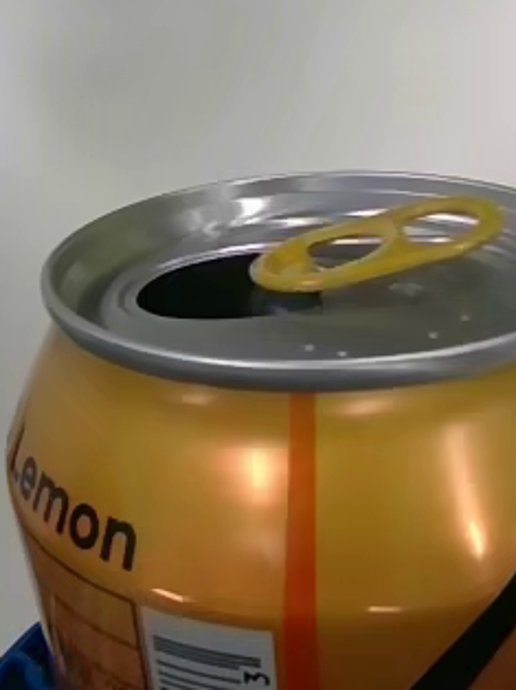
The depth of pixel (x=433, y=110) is 38.0 centimeters.
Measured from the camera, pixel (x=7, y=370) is 40.3 centimeters away.
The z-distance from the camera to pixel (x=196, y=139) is 41.9 centimeters.
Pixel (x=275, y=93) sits 41.3 centimeters from the camera.
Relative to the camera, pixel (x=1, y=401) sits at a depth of 39.8 centimeters.
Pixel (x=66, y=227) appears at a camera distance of 42.4 centimeters.
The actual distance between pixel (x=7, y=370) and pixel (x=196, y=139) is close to 13.9 centimeters.
